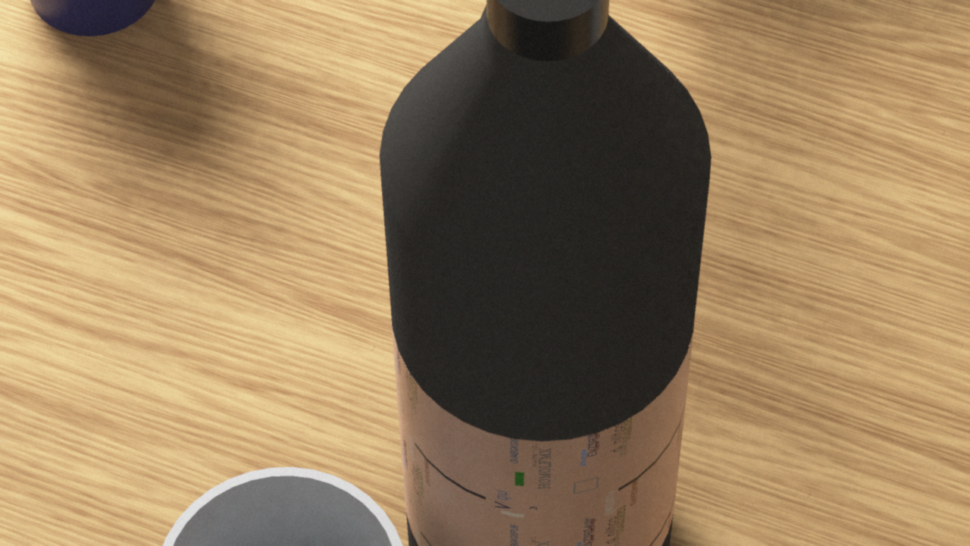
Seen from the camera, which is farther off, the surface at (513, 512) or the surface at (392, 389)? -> The surface at (392, 389)
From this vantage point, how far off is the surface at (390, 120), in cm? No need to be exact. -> 72 centimeters
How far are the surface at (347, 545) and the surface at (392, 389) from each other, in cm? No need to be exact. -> 9 centimeters
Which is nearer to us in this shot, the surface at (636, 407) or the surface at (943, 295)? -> The surface at (636, 407)
